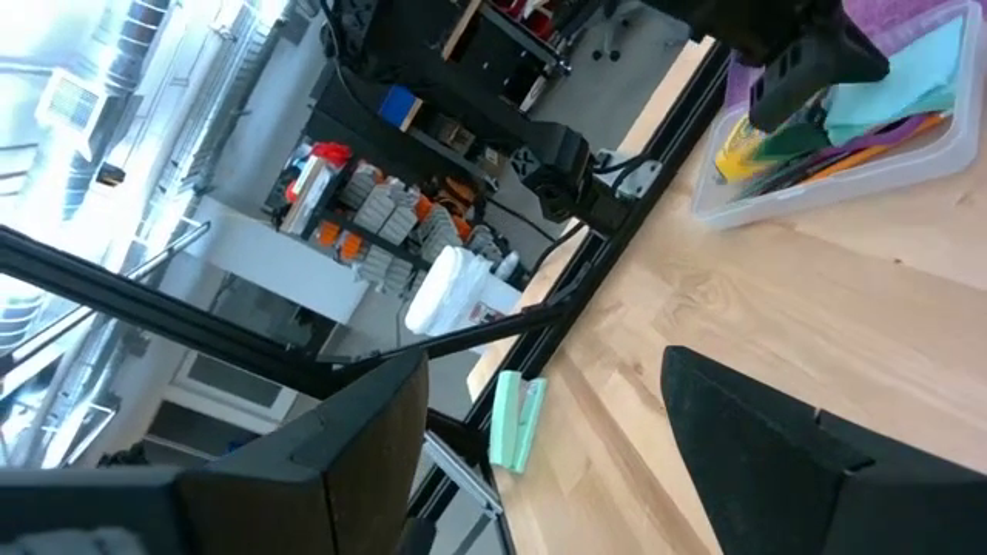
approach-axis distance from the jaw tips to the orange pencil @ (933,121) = 25.8 centimeters
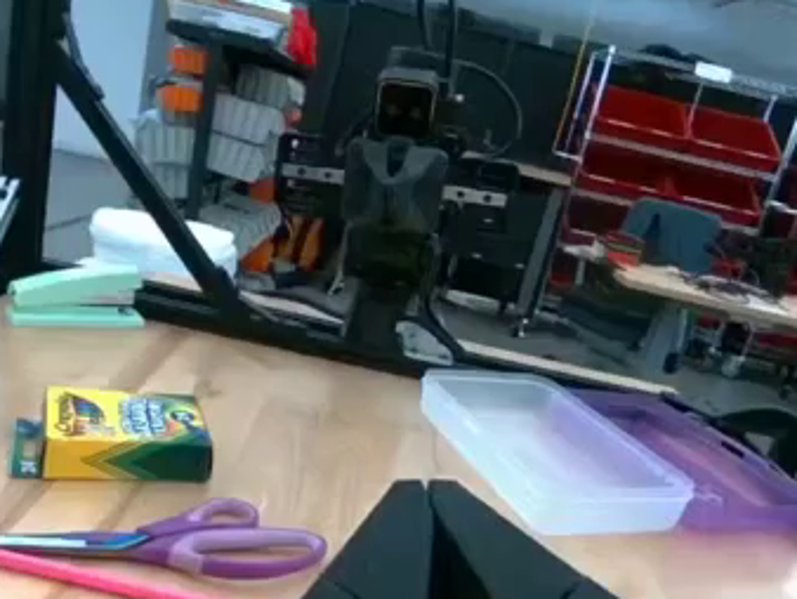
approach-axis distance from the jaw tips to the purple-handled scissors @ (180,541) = 24.6 centimeters
